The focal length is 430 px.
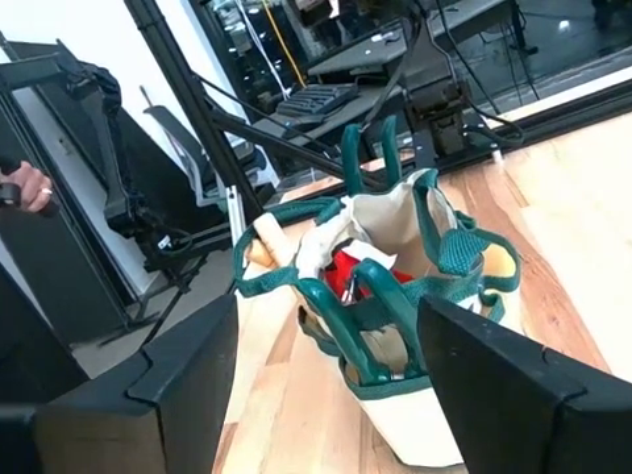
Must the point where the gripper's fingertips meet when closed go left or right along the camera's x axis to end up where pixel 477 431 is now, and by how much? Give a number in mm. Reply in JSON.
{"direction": "right", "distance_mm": 25}

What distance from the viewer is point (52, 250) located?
2491mm

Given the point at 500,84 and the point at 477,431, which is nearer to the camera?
the point at 477,431

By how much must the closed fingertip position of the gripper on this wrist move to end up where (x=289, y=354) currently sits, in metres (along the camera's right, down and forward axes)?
(-0.034, 0.107, 0.345)

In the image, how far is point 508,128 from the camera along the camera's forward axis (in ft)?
2.228

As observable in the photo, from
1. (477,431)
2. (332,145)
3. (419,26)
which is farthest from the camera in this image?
(332,145)

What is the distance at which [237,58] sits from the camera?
3466 millimetres

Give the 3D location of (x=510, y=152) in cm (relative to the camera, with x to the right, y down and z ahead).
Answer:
(28.7, -12.6, 64.5)

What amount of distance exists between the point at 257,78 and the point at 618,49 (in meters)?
2.772

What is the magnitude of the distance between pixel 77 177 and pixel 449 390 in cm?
293.7

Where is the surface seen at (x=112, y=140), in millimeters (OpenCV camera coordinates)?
(-368, -175, 753)

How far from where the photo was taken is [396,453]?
28.9 centimetres

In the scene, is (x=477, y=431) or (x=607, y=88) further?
(x=607, y=88)

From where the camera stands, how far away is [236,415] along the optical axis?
1.339 feet

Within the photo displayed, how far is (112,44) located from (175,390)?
3.455 meters

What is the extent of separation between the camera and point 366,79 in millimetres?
1188

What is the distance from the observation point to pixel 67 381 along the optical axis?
6.754ft

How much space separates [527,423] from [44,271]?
117.96 inches

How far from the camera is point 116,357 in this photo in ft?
7.883

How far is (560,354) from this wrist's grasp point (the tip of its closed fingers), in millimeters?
51

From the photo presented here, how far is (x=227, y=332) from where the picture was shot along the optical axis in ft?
0.295

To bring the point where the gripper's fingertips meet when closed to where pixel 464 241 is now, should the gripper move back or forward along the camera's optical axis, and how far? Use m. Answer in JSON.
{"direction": "forward", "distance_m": 0.109}

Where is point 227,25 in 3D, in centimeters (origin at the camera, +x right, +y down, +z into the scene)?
(-71.3, -168.8, 336.8)

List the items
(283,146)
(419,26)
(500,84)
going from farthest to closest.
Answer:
(500,84) > (283,146) > (419,26)

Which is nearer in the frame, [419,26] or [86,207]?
[419,26]

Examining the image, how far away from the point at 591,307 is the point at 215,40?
362.4 centimetres

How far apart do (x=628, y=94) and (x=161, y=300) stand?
2.722 meters
